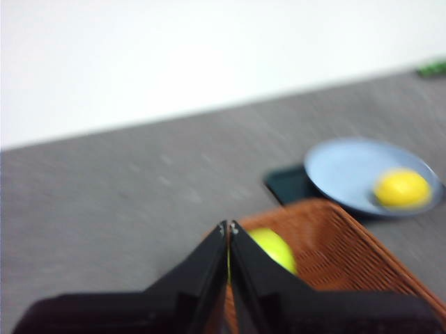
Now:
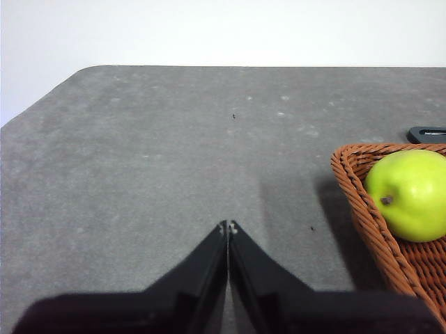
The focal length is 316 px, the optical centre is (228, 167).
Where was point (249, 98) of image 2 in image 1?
[135, 167]
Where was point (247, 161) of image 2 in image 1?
[140, 246]
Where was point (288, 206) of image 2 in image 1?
hidden
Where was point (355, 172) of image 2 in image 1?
hidden
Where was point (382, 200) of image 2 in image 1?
hidden
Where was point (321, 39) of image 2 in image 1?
[189, 90]
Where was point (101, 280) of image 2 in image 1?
out of view
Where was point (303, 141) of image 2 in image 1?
[186, 208]
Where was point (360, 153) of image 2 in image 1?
hidden
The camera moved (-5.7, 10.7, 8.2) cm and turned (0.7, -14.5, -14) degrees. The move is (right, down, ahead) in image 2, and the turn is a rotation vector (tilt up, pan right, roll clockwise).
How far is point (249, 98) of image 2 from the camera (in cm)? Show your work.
Match in image 1: (135, 167)
Lens distortion: small
Corrected for the turn = (135, 167) rotated by (-0.7, 14.5, 14) degrees = (219, 159)
Disparity in y = 159 - 98 = 61 px
Pixels from centre = 159 - 167 = -8 px
Depth = (focal length * move down - pixels from centre * move ahead) / disparity = (316 * 10.7 - (-8) * 8.2) / 61 = (3381.2 - (-65.6)) / 61 = 3446.8 / 61 = 56.5 cm
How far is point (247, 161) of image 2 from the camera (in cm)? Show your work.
Match in image 1: (140, 246)
Lens distortion: small
Corrected for the turn = (140, 246) rotated by (-0.7, 14.5, 14) degrees = (205, 233)
Disparity in y = 233 - 161 = 72 px
Pixels from centre = 233 - 167 = 66 px
Depth = (focal length * move down - pixels from centre * move ahead) / disparity = (316 * 10.7 - 66 * 8.2) / 72 = (3381.2 - 541.2) / 72 = 2840 / 72 = 39.4 cm
